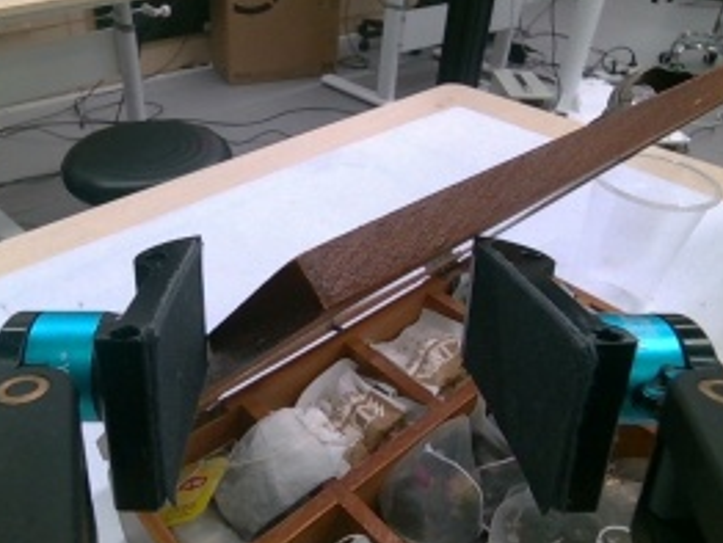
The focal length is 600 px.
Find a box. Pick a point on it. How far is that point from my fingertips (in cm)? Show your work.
Where the fingertips would meet: pixel (335, 318), depth ≈ 11.4 cm
Box: pixel (277, 1), depth ≈ 249.2 cm
Forward = object depth - fingertip depth = 249.2 - 11.4 = 237.8 cm
Right of the fingertips ≈ -4.1 cm
Down from the fingertips ≈ -116.5 cm
Total distance = sqrt(forward^2 + right^2 + down^2) = sqrt(237.8^2 + (-4.1)^2 + (-116.5)^2) = 264.8 cm
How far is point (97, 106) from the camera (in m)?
2.473
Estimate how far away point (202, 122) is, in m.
2.291
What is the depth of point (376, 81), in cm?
264.4
